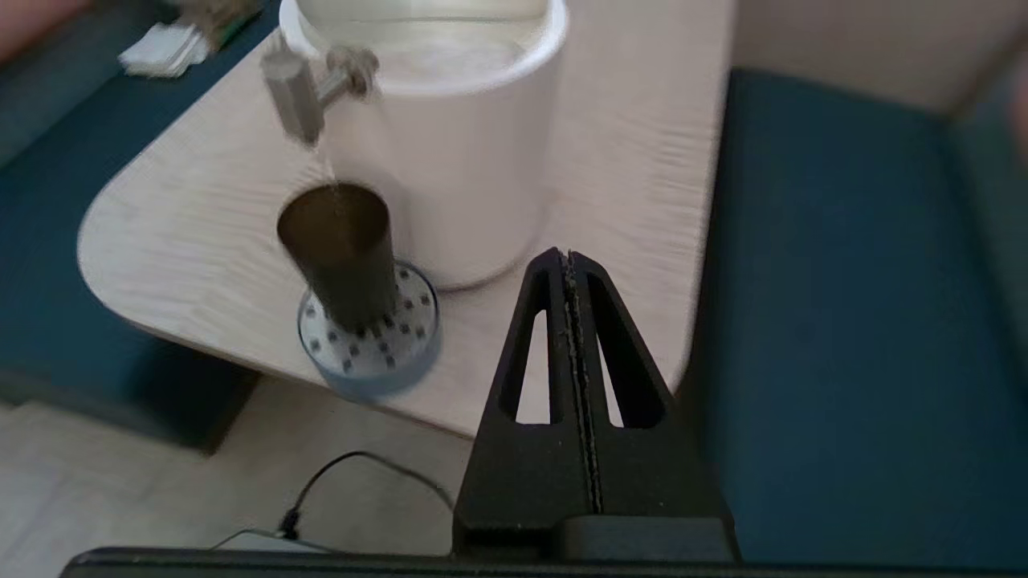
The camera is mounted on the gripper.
**Question:** Edge to edge, how wide is the black cup?
**Answer:** 68 mm

**Question:** What's the depth to the black cup?
**Answer:** 383 mm

**Question:** Camera-to-round perforated drip tray range?
**Answer:** 424 mm

**Question:** How long is the black cup?
**Answer:** 115 mm

